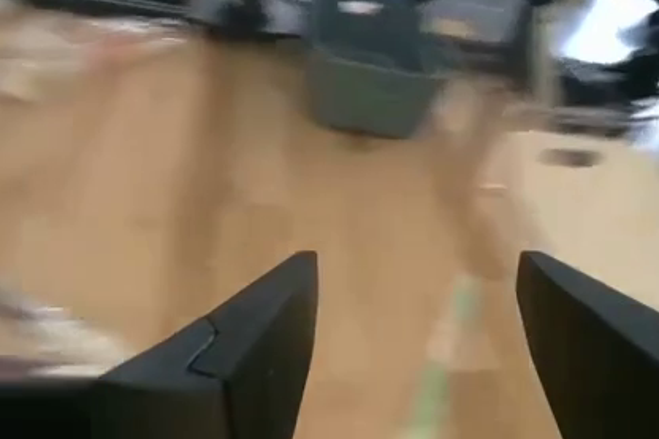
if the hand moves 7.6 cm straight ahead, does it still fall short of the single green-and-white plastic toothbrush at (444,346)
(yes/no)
yes
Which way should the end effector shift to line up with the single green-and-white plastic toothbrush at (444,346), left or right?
Right, as far as I can tell.
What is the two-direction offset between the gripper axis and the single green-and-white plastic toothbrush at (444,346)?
The gripper should go 3.1 cm to the right and 16.6 cm down.
